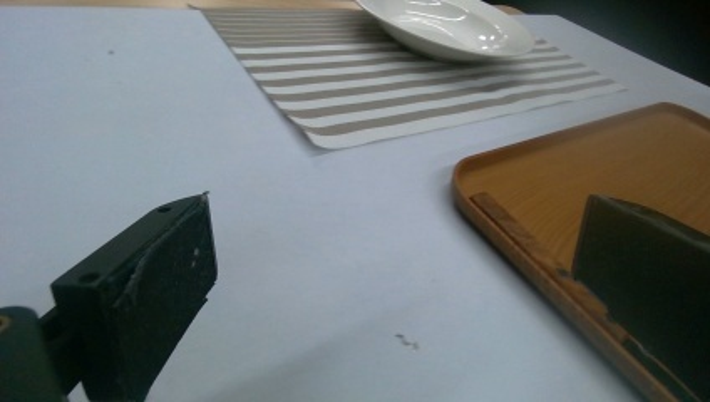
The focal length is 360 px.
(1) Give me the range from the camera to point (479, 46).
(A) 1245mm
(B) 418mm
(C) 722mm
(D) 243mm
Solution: (B) 418mm
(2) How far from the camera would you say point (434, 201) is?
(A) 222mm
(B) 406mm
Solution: (A) 222mm
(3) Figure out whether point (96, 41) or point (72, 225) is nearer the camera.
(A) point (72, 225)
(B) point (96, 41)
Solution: (A) point (72, 225)
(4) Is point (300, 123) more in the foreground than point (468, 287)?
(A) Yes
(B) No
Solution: (B) No
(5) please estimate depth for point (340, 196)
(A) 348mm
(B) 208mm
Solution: (B) 208mm
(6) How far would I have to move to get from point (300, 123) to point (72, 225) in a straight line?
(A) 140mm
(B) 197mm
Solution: (A) 140mm
